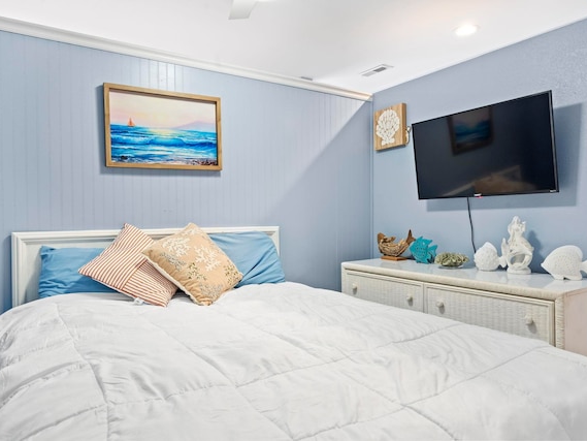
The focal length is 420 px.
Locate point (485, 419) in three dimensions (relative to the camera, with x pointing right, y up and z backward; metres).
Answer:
(0.42, -0.43, -0.90)

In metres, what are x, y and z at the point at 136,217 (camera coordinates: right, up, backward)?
(-1.00, 0.02, -2.69)

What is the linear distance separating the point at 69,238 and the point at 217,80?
1440mm

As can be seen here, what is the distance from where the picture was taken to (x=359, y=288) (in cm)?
306

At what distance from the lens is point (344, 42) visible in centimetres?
280

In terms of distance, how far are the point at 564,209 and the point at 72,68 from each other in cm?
302

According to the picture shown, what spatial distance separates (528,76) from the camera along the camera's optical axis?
259cm

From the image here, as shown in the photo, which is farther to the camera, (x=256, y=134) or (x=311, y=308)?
(x=256, y=134)

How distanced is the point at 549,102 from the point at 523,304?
1.13 m

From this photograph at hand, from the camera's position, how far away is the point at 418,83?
10.9 feet

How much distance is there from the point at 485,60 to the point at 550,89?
525mm

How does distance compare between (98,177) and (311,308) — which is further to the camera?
(98,177)

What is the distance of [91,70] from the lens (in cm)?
256

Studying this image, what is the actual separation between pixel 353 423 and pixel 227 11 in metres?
2.27

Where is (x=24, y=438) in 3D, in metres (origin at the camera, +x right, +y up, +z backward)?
(-0.54, -0.44, -0.85)

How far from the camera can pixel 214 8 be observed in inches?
92.6

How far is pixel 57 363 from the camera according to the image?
121 cm

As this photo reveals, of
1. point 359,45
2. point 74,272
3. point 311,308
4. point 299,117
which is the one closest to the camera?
point 311,308

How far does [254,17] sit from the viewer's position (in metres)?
2.43

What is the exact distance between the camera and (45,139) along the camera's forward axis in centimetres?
243

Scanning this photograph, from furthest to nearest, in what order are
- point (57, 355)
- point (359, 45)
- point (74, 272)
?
1. point (359, 45)
2. point (74, 272)
3. point (57, 355)

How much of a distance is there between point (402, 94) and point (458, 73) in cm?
53

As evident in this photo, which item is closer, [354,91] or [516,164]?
[516,164]
